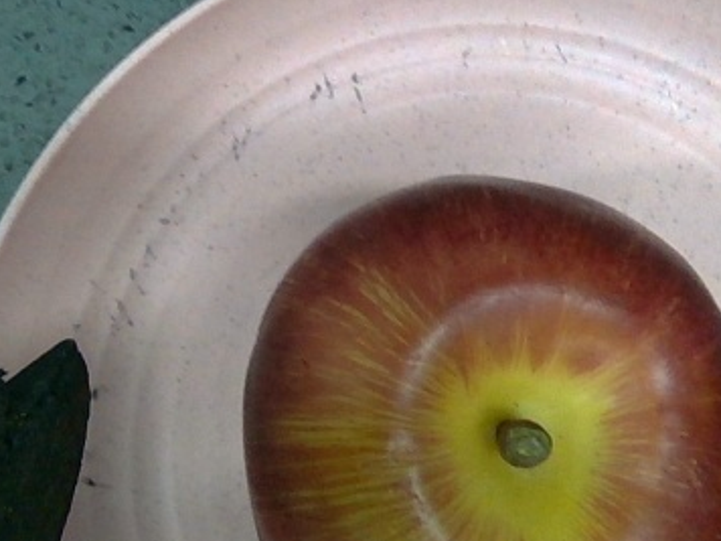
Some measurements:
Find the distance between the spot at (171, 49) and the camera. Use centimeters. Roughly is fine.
The spot at (171, 49) sits about 17 centimeters away.

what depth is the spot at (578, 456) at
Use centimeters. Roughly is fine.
The depth is 10 centimeters.

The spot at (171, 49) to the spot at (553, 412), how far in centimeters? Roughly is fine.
roughly 11 centimeters

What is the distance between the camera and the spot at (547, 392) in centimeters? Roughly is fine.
About 10 centimeters from the camera.

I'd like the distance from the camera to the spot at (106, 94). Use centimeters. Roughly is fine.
The spot at (106, 94) sits about 16 centimeters away.

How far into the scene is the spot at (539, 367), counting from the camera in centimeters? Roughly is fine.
Roughly 11 centimeters from the viewpoint.

